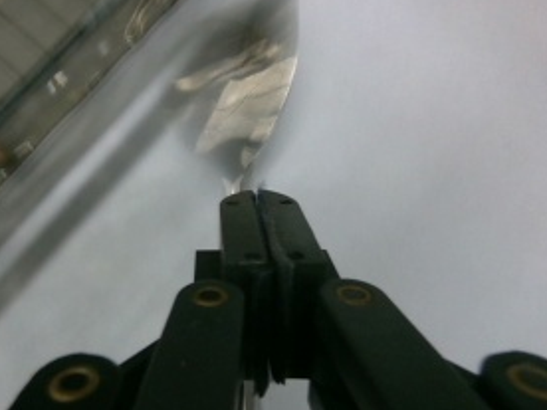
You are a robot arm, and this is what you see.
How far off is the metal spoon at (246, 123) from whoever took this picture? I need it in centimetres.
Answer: 13.3
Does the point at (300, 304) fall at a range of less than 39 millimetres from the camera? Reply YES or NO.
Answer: NO
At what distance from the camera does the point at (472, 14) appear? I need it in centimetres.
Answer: 15.1
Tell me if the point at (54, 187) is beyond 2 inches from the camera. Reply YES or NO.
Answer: YES
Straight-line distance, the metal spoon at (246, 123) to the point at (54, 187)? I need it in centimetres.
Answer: 6.1
